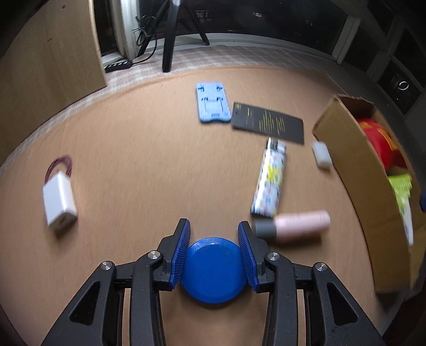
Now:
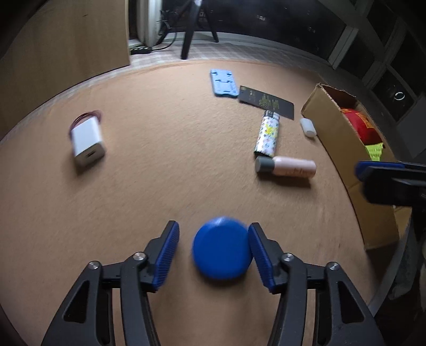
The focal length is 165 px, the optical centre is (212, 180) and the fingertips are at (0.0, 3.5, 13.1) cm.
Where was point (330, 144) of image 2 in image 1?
[348, 174]
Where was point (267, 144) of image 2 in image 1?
[268, 199]
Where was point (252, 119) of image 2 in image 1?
[250, 155]
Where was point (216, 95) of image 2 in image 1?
[202, 123]
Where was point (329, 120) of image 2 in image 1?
[348, 144]
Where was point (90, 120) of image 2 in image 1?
[57, 177]
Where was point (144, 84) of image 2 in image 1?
[118, 113]
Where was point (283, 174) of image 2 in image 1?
[287, 241]
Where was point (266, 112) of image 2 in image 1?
[268, 141]
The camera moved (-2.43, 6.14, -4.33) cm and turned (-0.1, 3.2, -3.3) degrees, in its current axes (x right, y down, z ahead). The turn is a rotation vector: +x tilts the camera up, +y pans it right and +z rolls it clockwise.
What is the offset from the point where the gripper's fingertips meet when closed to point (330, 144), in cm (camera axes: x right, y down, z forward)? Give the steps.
In image 1: (348, 174)
Lens distortion: too large to triangulate
Depth by eye ≈ 20.2 cm
Right of the camera ≈ 18.3 cm
Down from the camera ≈ -5.5 cm
From the fingertips = (right, down, depth) − fingertips = (18.3, -5.5, 20.2) − (0.0, 3.5, 13.1) = (18.3, -9.0, 7.1) cm
Would the fingertips close on that exact spot? no
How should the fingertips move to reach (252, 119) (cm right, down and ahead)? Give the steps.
In image 1: (250, 155)
Lens distortion: too large to triangulate
Depth by eye ≈ 21.6 cm
Right of the camera ≈ 5.7 cm
Down from the camera ≈ -8.6 cm
From the fingertips = (right, down, depth) − fingertips = (5.7, -8.6, 21.6) − (0.0, 3.5, 13.1) = (5.7, -12.1, 8.5) cm
Would the fingertips close on that exact spot? no
